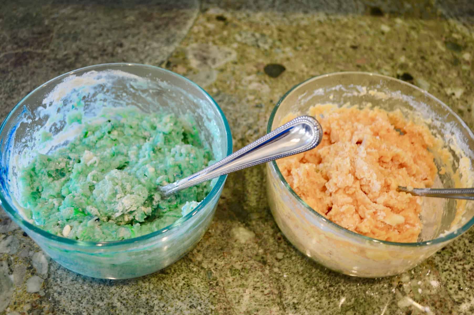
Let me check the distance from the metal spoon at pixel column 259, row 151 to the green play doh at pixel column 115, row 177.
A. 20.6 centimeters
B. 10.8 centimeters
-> B
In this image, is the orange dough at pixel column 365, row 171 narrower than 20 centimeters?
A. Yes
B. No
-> A
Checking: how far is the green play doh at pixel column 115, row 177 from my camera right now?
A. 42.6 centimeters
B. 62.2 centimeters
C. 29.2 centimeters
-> A
